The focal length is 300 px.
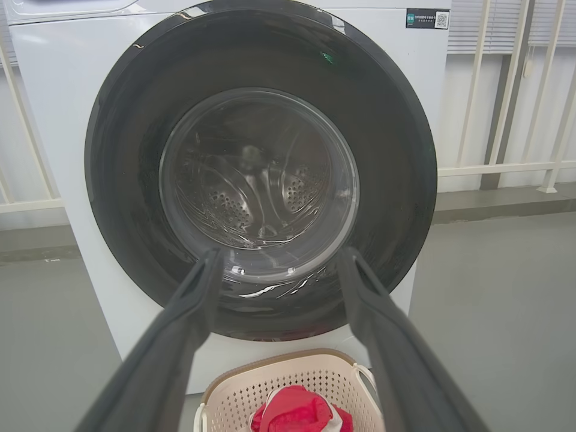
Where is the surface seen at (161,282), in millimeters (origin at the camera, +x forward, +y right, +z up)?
(457, -199, -105)

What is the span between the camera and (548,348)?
2.293 ft

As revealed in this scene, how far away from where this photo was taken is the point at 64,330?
2.691 feet

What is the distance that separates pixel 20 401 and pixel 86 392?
0.149 metres

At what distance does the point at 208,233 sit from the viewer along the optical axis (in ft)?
1.666

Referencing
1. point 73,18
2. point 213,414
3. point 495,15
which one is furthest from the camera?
point 495,15

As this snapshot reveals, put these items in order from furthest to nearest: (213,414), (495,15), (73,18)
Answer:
(495,15) → (213,414) → (73,18)

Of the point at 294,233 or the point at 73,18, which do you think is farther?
the point at 294,233

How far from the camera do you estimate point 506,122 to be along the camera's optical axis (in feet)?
4.585

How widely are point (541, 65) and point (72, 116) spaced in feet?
5.991

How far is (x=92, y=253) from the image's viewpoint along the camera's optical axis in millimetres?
454

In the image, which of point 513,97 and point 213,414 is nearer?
point 213,414

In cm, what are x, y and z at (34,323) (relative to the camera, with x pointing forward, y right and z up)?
(84.3, -76.4, -32.6)

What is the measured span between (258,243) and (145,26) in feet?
1.185

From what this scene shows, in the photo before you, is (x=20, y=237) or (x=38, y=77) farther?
(x=20, y=237)

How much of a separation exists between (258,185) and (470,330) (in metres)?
0.688

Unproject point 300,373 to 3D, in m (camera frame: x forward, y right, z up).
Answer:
(0.559, 0.025, -0.299)

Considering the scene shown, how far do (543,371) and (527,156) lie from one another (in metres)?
1.243

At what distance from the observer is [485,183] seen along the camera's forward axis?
5.249 feet

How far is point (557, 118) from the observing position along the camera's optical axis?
4.683 ft

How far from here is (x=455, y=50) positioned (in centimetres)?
123.0

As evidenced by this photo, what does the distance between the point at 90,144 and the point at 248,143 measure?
0.695 ft

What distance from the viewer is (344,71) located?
1.133ft
